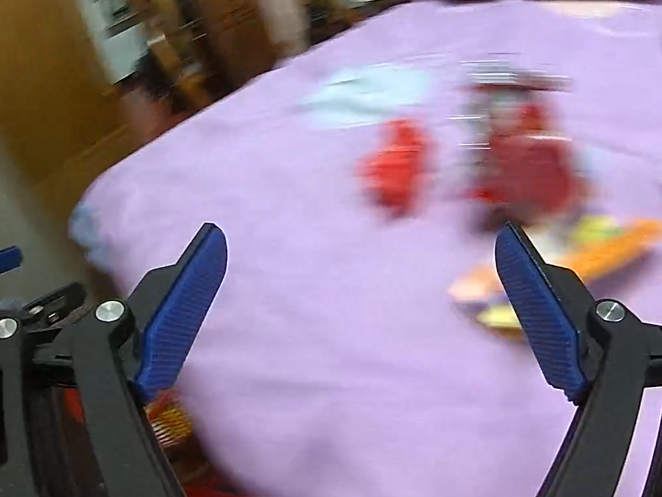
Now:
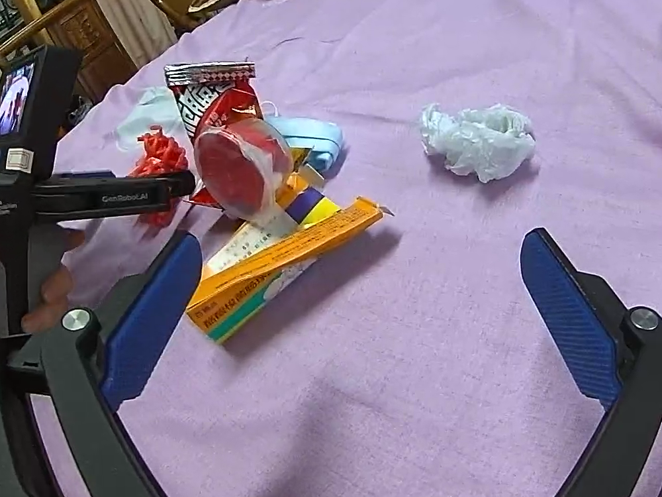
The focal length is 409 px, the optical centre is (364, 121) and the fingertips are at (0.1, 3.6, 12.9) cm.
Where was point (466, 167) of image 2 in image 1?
out of view
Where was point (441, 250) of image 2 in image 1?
out of view
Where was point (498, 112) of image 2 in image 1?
out of view
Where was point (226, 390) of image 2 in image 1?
[509, 384]
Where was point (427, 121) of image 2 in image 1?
out of view
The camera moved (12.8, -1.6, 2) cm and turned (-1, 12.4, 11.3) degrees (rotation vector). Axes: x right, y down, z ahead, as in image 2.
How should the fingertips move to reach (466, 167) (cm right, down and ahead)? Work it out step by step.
Same point in image 1: out of view, so can't triangulate
Depth ≈ 21.2 cm
Right of the camera = (x − centre x) × depth ÷ focal length = (466 − 364) × 21.2 ÷ 409 = 5.3 cm
Down from the camera = (y − centre y) × depth ÷ focal length = (167 − 121) × 21.2 ÷ 409 = 2.4 cm
Offset = (right, down, depth) − fingertips = (5.3, 2.4, 21.2) − (0.1, 3.6, 12.9) = (5.2, -1.2, 8.3) cm
Between the fingers? no
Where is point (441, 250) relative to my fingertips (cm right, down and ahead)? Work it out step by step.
Same point in image 1: out of view, so can't triangulate
Depth ≈ 19.2 cm
Right of the camera ≈ 3.8 cm
Down from the camera ≈ 6.4 cm
Offset = (right, down, depth) − fingertips = (3.8, 6.4, 19.2) − (0.1, 3.6, 12.9) = (3.7, 2.8, 6.3) cm
Between the fingers? no
